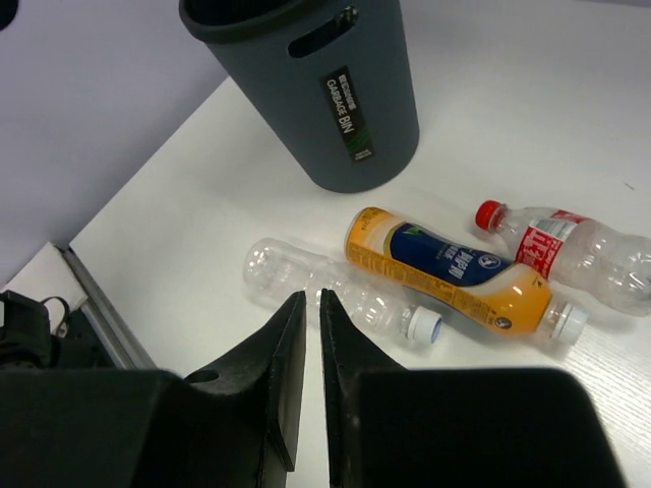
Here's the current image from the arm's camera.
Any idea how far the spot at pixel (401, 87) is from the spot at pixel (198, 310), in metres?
They're about 0.346 metres apart.

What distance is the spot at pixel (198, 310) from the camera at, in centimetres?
Approximately 49.7 centimetres.

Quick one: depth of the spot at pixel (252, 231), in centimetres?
That's 52.6 centimetres.

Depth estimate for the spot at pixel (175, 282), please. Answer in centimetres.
It's 53.5 centimetres away.

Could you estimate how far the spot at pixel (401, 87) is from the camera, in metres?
The camera is 0.396 metres from the spot at pixel (401, 87).

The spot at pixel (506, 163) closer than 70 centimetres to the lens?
yes

